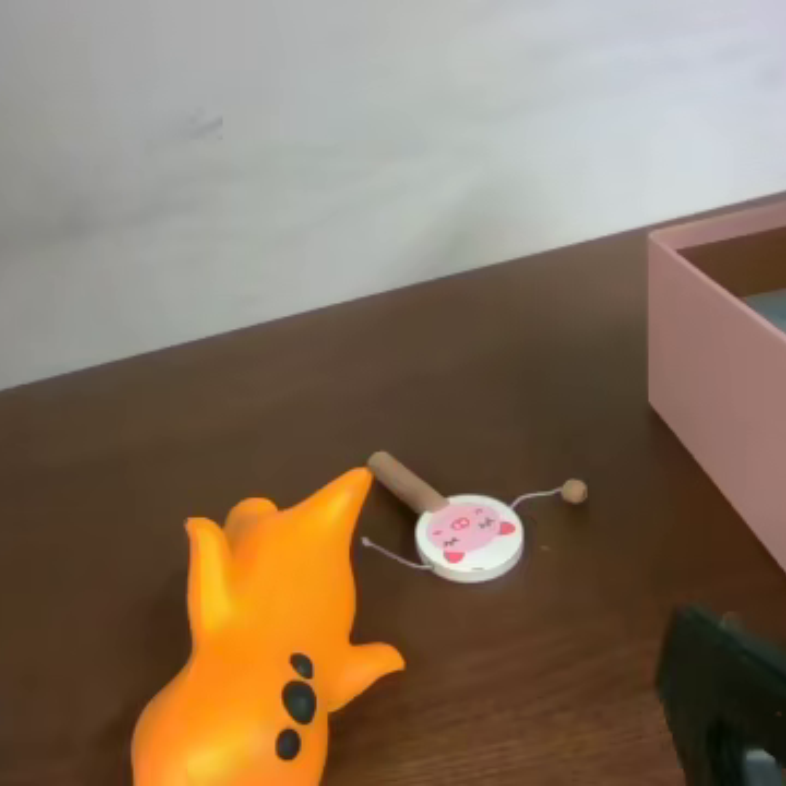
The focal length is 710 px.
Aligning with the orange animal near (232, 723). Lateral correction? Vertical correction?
2.9 cm left and 11.3 cm down in the gripper frame.
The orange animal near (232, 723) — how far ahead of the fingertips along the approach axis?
Around 7.9 cm forward.
